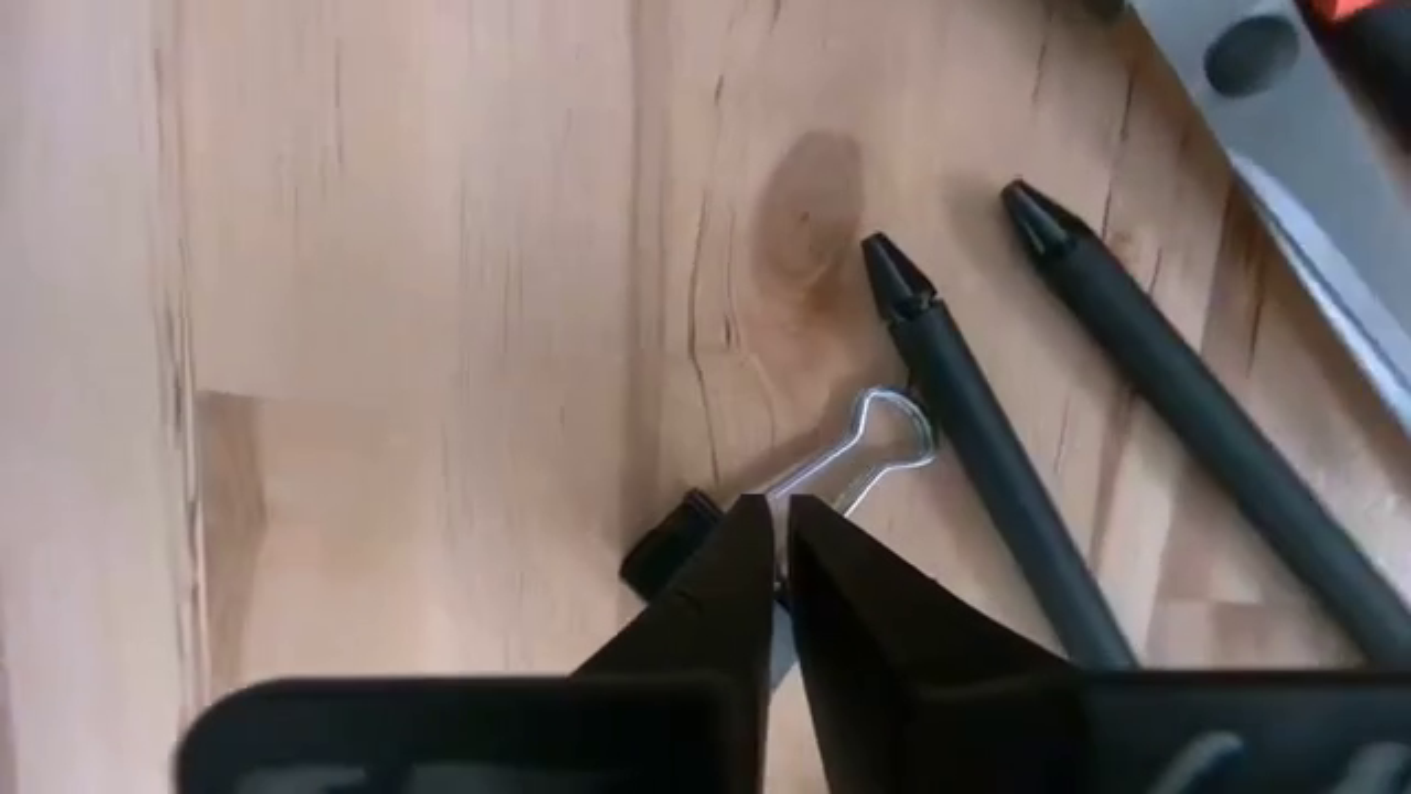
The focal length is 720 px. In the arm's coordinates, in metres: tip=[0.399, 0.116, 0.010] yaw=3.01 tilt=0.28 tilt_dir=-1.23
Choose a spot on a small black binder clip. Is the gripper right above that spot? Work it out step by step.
Small black binder clip: at (660, 541)
Spot straight below the gripper: (791, 501)
Gap right in the image ≈ -0.022 m
Gap up in the image ≈ -0.008 m
Image right, in the arm's axes = (cos(yaw), sin(yaw)) = (cos(3.01), sin(3.01)) = (-0.991, 0.131)
Image up, in the arm's axes = (-sin(yaw), cos(yaw)) = (-0.131, -0.991)
Move = gap right × image right + gap up × image up = -0.022 × (-0.991, 0.131) + (-0.008) × (-0.131, -0.991) = (0.023, 0.005) m
New position = tip + move = (0.399, 0.116) + (0.023, 0.005) = (0.422, 0.121) m
Distance to move = √(0.023² + 0.005²) = 0.024 m
Lined up (within 0.02 m)? 0.024 ≥ 0.02, so no
